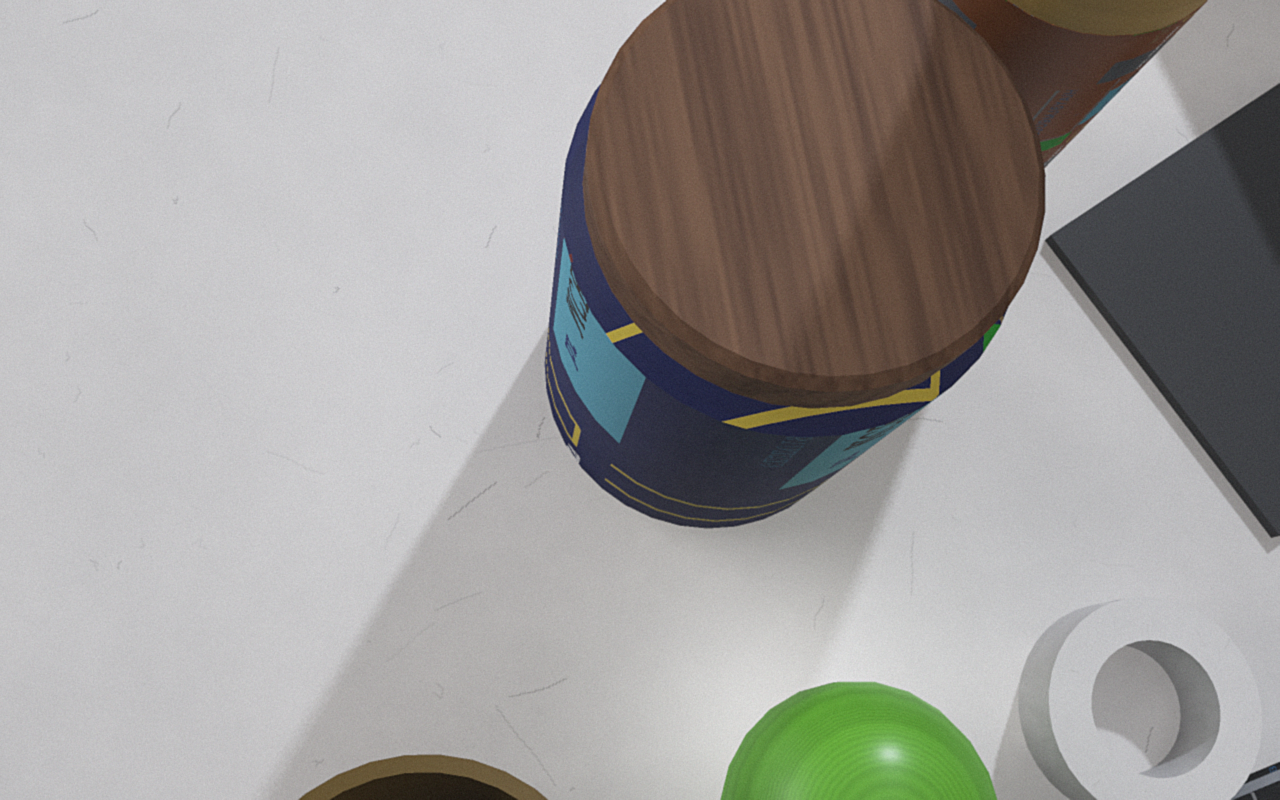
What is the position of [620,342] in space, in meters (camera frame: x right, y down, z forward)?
(-0.003, -0.010, 0.215)

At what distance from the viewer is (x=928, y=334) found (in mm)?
201

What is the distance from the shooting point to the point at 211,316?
1.068ft

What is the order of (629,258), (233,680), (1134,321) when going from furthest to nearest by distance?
(1134,321) → (233,680) → (629,258)

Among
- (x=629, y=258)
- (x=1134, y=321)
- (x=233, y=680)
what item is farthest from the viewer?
(x=1134, y=321)

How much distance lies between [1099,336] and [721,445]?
0.163 metres

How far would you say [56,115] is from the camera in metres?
0.334

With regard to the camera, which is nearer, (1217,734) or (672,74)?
(672,74)

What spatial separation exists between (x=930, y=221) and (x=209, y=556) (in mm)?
196

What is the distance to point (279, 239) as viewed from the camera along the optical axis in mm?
332

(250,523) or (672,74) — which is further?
(250,523)

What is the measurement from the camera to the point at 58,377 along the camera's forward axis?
318 mm

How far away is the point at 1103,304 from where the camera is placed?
1.136 ft

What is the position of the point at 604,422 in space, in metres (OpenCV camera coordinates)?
(-0.007, 0.005, 0.263)

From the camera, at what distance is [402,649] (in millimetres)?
311

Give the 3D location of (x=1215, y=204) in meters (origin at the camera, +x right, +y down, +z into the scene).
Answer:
(0.160, -0.054, 0.357)

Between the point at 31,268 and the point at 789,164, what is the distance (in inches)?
8.39

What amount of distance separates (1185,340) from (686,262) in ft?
0.663

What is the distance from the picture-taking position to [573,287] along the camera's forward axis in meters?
0.223

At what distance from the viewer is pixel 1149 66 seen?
37.0 cm

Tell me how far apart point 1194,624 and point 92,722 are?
0.863 feet

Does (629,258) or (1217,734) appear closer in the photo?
(629,258)

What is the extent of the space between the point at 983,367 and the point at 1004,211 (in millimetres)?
141
